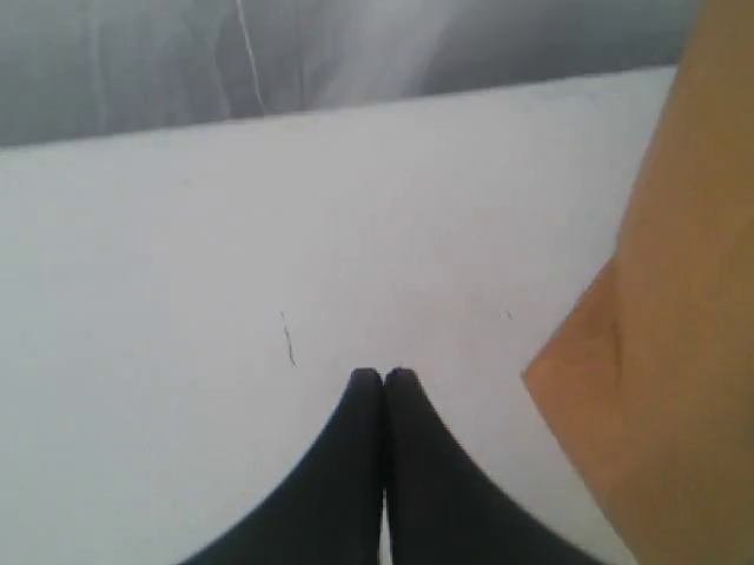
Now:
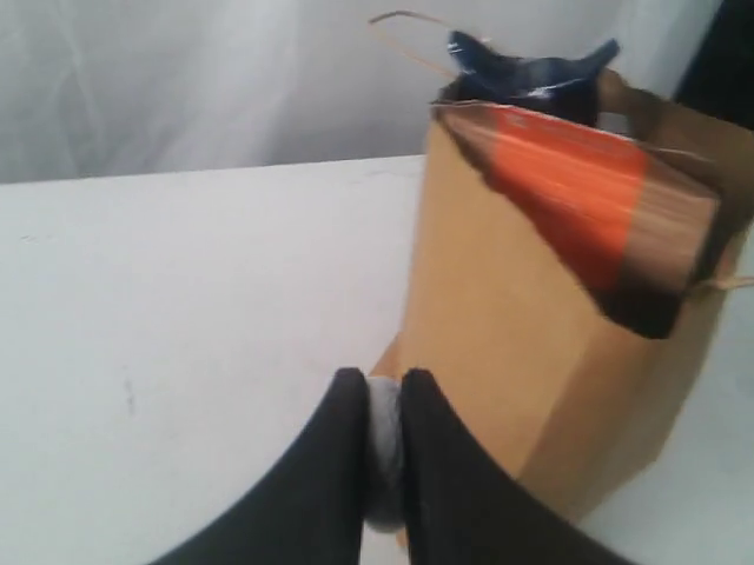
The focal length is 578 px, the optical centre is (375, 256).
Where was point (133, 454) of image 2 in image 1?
[306, 409]
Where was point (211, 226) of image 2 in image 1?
[373, 164]
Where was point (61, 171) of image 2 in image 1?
[221, 116]
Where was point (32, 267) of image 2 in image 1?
[198, 210]
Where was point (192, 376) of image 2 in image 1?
[363, 326]
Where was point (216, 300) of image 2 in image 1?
[383, 244]
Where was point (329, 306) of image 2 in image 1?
[511, 251]
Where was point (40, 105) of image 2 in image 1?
[199, 45]
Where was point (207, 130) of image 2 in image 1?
[364, 63]
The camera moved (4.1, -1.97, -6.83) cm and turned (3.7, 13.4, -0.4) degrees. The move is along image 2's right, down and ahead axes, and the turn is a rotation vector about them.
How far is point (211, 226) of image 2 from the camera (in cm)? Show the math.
Same point in image 1: (373, 164)
Lens distortion: small
Corrected for the turn = (373, 164) rotated by (-3.7, -13.4, 0.4) degrees = (236, 200)
Parallax in y = 200 - 226 = -26 px
Pixels from centre = 200 - 256 = -56 px
Depth = (focal length * move down - pixels from centre * move ahead) / parallax = (578 * (-1.97) - (-56) * (-6.83)) / (-26) = (-1138.66 - 382.48) / (-26) = -1521.14 / (-26) = 58.5 cm
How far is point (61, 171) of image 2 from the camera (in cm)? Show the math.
Same point in image 1: (221, 116)
Lens distortion: small
Corrected for the turn = (221, 116) rotated by (-3.7, -13.4, 0.4) degrees = (68, 142)
Parallax in y = 142 - 171 = -29 px
Pixels from centre = 142 - 256 = -114 px
Depth = (focal length * move down - pixels from centre * move ahead) / parallax = (578 * (-1.97) - (-114) * (-6.83)) / (-29) = (-1138.66 - 778.62) / (-29) = -1917.28 / (-29) = 66.1 cm
